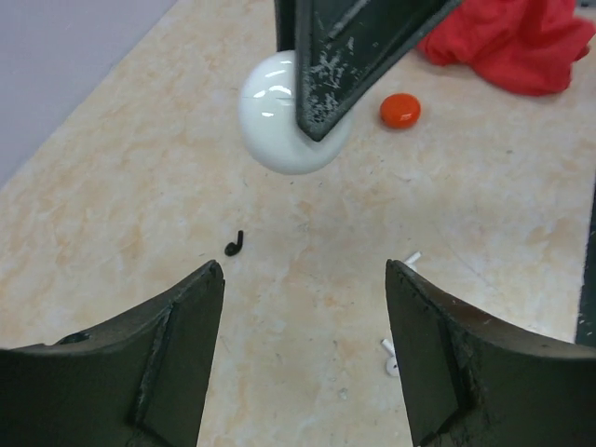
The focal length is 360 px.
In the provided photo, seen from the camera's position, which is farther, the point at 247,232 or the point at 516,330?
the point at 247,232

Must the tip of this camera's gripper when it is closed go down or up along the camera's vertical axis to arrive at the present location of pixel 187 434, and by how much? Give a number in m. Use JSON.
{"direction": "down", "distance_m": 0.042}

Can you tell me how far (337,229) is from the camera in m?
0.39

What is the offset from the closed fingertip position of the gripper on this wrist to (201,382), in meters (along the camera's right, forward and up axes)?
(-0.034, -0.032, -0.032)

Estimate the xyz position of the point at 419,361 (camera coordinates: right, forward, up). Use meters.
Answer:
(0.034, 0.104, -0.040)

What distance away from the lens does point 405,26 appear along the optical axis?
13.1 cm

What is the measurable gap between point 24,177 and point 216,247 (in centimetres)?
33.1

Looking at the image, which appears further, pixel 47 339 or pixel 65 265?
pixel 65 265

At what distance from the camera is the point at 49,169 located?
1.678 ft

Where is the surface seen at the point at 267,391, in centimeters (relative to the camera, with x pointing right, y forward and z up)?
(-3.1, 32.5, -15.0)

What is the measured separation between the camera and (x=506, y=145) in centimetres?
41.1

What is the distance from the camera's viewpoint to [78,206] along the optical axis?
46.8 cm

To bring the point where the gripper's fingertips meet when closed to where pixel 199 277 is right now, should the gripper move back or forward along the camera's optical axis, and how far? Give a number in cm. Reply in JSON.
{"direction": "back", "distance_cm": 2.5}

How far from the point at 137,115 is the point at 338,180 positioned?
330 millimetres

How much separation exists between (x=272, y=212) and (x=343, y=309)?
0.14 metres

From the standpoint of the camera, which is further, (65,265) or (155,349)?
(65,265)

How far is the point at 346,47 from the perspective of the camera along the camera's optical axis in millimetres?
129

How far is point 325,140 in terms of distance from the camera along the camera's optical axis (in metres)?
0.14

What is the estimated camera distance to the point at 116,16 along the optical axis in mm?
590

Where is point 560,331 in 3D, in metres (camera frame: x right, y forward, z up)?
(0.223, 0.311, -0.093)

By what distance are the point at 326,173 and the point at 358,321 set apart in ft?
0.58

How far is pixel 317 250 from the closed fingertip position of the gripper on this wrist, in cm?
23.5

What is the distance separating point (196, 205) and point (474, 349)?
403mm

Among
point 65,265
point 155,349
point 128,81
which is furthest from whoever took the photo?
point 128,81

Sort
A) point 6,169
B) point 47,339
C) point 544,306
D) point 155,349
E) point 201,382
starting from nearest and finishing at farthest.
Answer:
point 155,349, point 201,382, point 544,306, point 47,339, point 6,169

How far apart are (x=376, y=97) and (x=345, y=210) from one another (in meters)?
0.18

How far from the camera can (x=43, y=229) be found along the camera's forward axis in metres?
0.46
